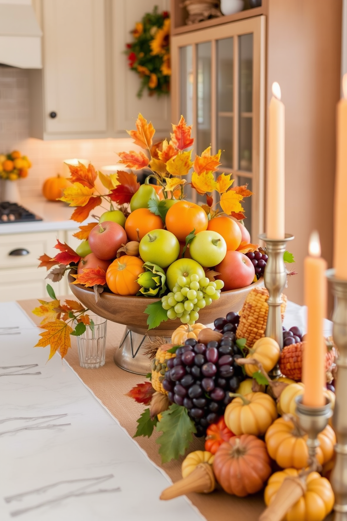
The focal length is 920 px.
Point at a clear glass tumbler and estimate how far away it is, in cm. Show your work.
Position in the image: (93, 343)
Opposite edges: (88, 368), (97, 314)
Apparent size = √((97 − 88)² + (368 − 314)²) = 55 px
True size ≈ 9.5 cm
Distance = focal length × true size / apparent size = 920 × 9.5 / 55 = 158.9 cm
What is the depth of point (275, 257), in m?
1.183
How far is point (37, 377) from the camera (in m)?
1.575
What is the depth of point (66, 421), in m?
1.395
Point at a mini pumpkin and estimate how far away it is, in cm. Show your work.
Position in the image: (242, 465)
Opposite edges: (234, 494), (249, 434)
Apparent size = √((249 − 234)² + (494 − 434)²) = 62 px
True size ≈ 7.6 cm
Distance = focal length × true size / apparent size = 920 × 7.6 / 62 = 112.8 cm
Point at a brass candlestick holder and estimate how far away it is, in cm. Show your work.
Position in the image: (275, 289)
Opposite edges: (275, 238), (275, 377)
Apparent size = 377 − 238 = 139 px
True size ≈ 18.1 cm
Distance = focal length × true size / apparent size = 920 × 18.1 / 139 = 119.8 cm
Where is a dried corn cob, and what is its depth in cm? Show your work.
Position in the image: (256, 315)
Opposite edges: (246, 345), (267, 290)
Apparent size = √((267 − 246)² + (345 − 290)²) = 59 px
True size ≈ 8.3 cm
Distance = focal length × true size / apparent size = 920 × 8.3 / 59 = 129.4 cm
